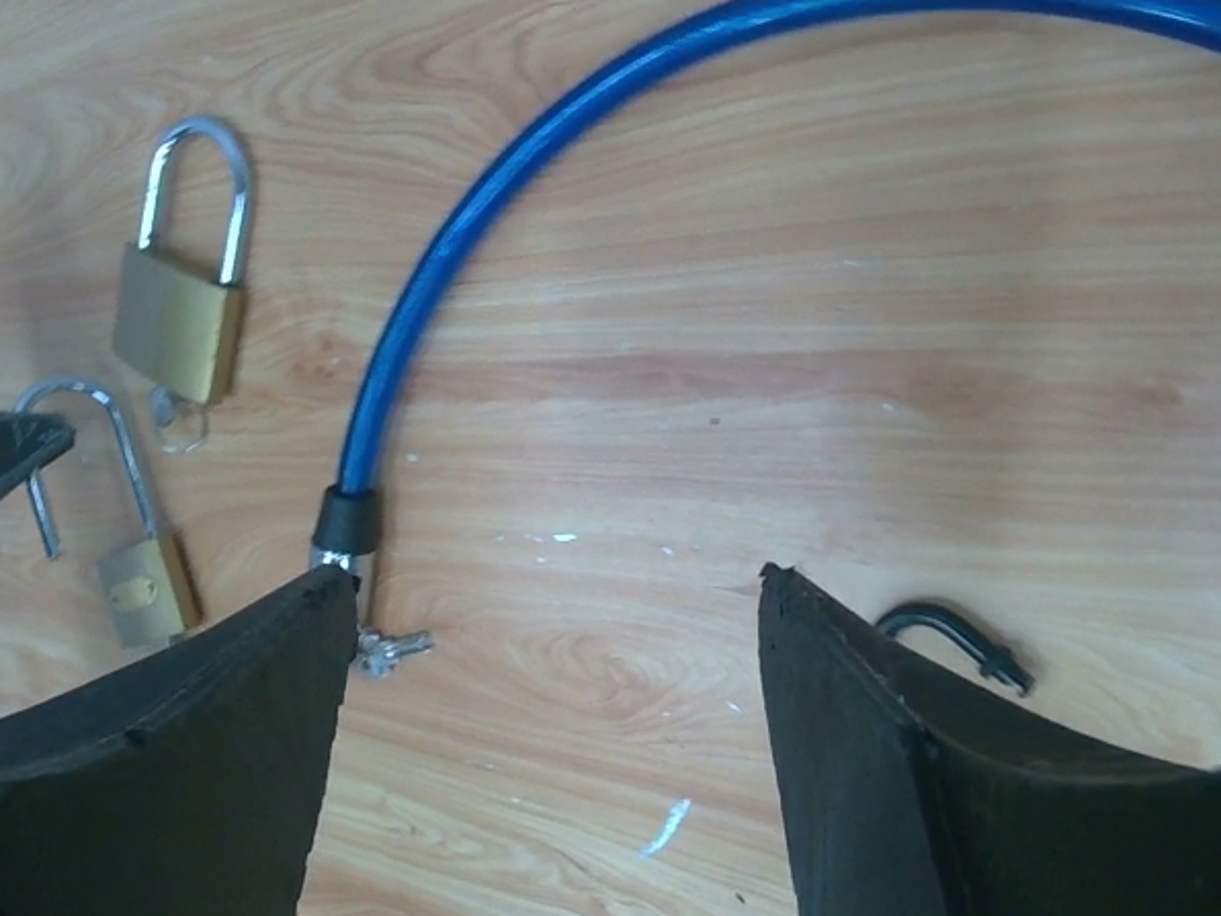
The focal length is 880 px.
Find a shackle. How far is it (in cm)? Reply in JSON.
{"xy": [68, 384], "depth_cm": 43.0}
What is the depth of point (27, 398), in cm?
45.2
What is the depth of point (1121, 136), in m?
0.208
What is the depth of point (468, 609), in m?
0.330
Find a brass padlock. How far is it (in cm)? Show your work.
Location: (177, 322)
Edges: (167, 391), (206, 117)
Size in pixels = sqrt((206 - 167)^2 + (391 - 117)^2) = 277 px
True size: about 11.3 cm
Depth = focal length * true size / size in pixels = 880 * 11.3 / 277 = 35.9 cm
